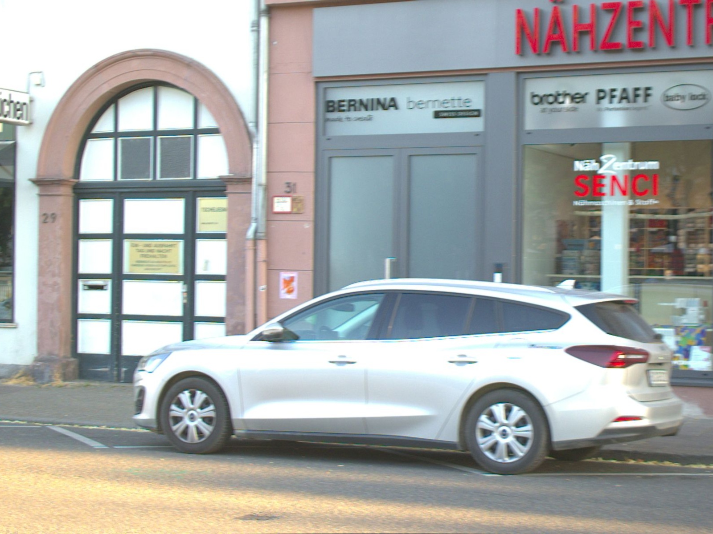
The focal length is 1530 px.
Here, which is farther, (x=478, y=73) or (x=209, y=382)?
(x=478, y=73)

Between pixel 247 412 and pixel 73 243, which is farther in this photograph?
pixel 73 243

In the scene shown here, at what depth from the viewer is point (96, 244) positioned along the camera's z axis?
61.8 feet

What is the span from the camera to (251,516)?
30.1 feet

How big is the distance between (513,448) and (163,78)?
8.41 metres

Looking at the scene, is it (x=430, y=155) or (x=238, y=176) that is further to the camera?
(x=238, y=176)

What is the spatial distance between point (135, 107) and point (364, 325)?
20.6 ft

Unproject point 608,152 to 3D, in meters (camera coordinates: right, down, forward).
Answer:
(3.09, -1.40, 18.78)

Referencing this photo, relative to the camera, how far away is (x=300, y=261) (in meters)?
17.3

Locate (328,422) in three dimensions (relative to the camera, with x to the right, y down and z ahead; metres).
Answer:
(-0.22, 1.21, 12.01)

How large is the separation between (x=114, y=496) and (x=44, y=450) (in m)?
2.93

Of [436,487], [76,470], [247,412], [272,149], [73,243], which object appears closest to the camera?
[436,487]

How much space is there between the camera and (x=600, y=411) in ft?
36.6

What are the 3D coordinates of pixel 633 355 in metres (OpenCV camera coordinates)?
(2.02, 0.64, 11.16)

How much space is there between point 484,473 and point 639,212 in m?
7.82

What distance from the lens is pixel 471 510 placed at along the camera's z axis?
9.53m

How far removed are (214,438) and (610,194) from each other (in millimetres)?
5437

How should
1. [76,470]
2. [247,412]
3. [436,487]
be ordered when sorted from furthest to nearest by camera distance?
[247,412] > [76,470] > [436,487]

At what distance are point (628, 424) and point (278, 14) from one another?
7866mm

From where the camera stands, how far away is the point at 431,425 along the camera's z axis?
11642 millimetres

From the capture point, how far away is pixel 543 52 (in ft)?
52.1

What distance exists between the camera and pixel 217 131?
59.5 feet

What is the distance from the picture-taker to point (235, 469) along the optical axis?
11.6 metres
